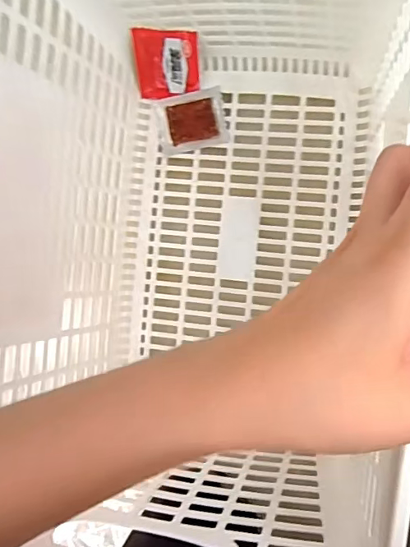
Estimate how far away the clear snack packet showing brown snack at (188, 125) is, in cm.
48.5
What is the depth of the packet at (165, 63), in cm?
46.5
